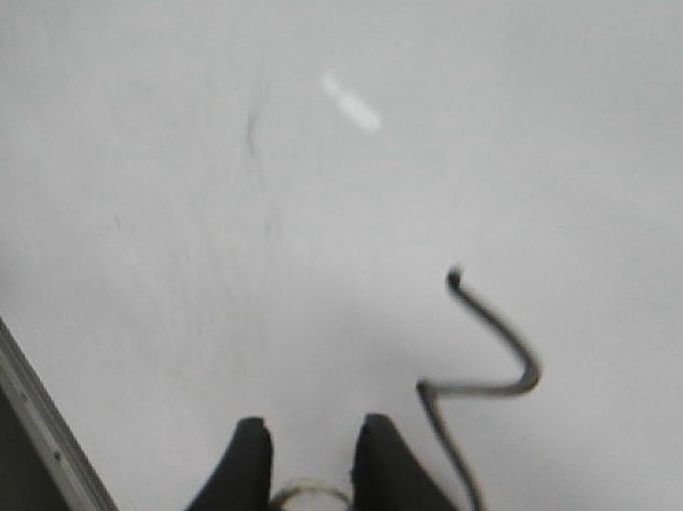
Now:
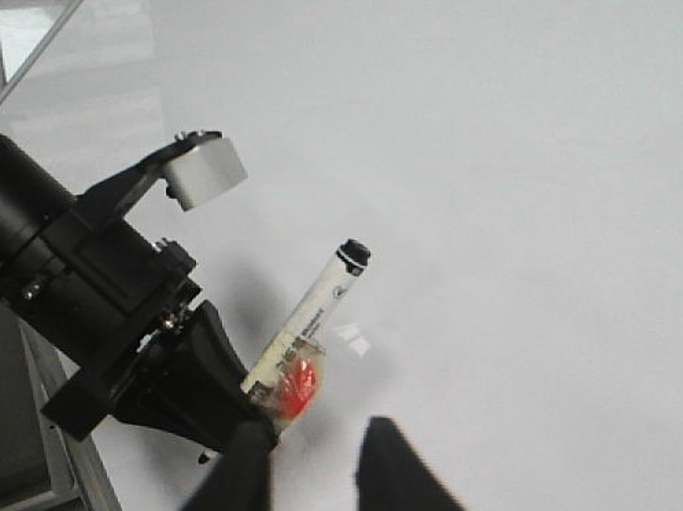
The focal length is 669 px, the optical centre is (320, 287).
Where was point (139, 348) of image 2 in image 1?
moved
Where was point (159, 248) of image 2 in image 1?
moved
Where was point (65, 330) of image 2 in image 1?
moved
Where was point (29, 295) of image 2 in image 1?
moved
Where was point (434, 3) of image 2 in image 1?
out of view
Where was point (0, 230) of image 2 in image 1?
moved
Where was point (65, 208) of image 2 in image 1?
moved
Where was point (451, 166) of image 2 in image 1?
out of view
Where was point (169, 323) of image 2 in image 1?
moved
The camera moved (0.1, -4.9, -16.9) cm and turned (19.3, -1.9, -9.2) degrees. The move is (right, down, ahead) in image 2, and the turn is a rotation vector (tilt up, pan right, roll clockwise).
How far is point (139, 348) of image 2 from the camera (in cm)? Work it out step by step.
Same point in image 1: it moved, so can't triangulate
Depth ≈ 29.6 cm
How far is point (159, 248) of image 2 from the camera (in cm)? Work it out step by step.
Same point in image 1: it moved, so can't triangulate
Depth ≈ 30.8 cm
